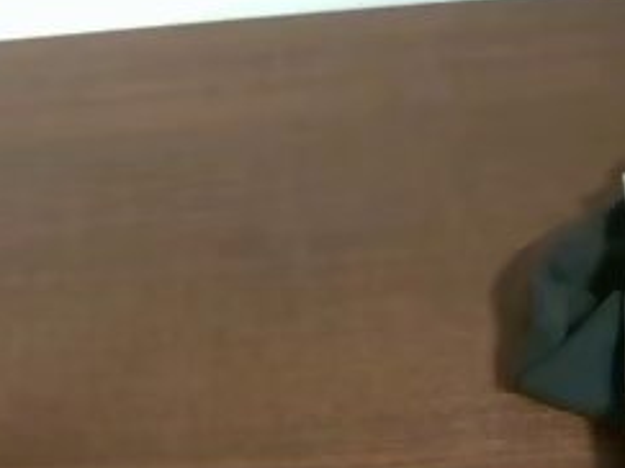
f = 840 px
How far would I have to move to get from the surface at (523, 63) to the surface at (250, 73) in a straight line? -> approx. 17.7 cm
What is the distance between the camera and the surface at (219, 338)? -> approx. 35.1 cm
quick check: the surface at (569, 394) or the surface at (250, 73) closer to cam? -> the surface at (569, 394)
